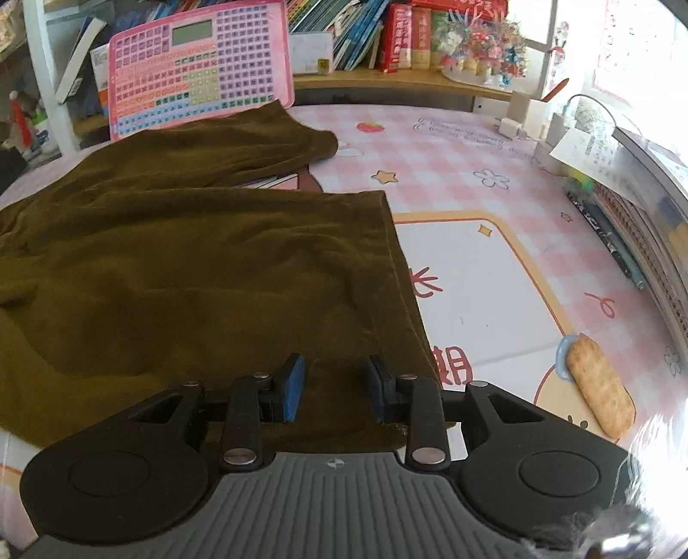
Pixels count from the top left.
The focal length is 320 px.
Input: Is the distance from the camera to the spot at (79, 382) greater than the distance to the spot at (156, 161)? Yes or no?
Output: No
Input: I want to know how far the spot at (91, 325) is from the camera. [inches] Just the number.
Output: 5.9
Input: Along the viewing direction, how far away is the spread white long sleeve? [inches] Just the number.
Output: No spread white long sleeve visible
